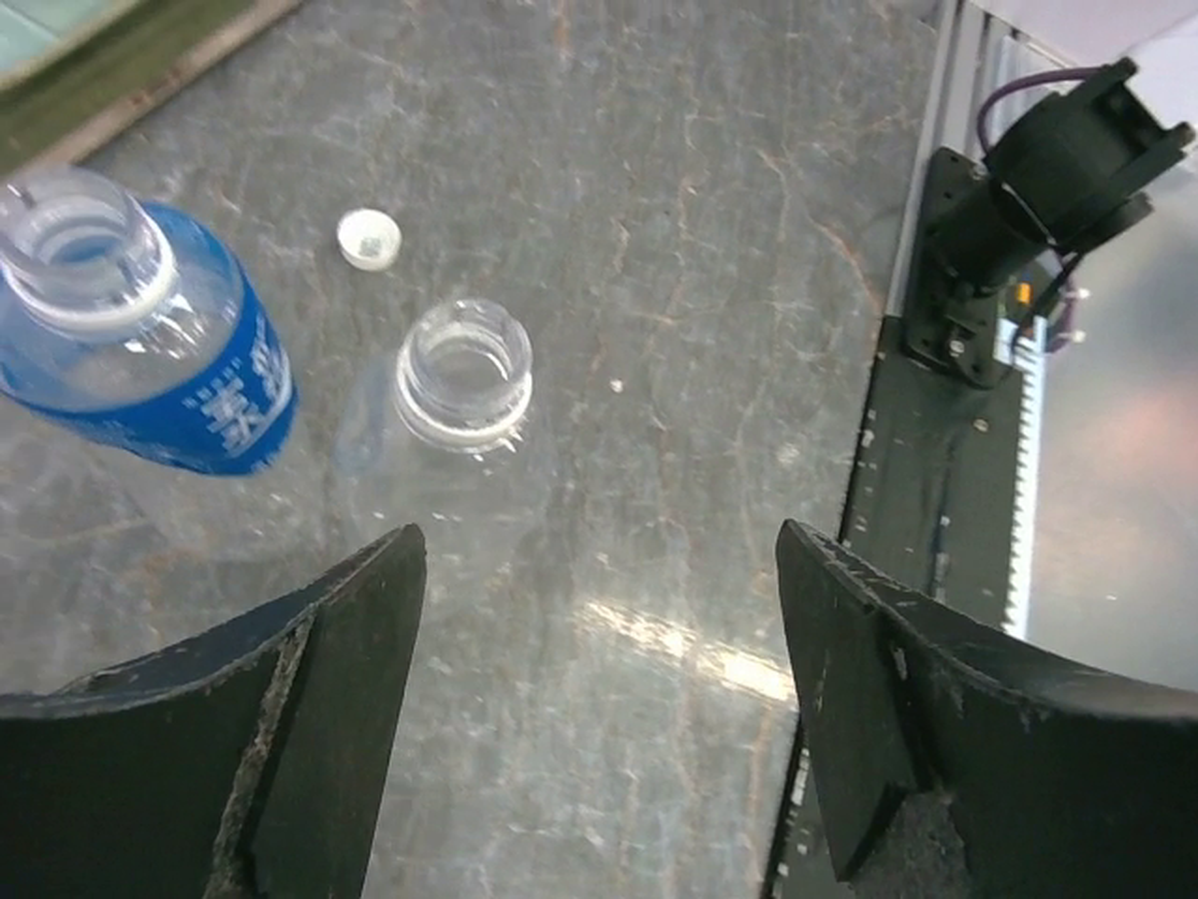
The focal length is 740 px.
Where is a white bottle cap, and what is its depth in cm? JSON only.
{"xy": [367, 233], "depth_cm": 39.1}
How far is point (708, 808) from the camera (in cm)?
34.7
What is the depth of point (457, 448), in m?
0.17
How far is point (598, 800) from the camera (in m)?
0.33
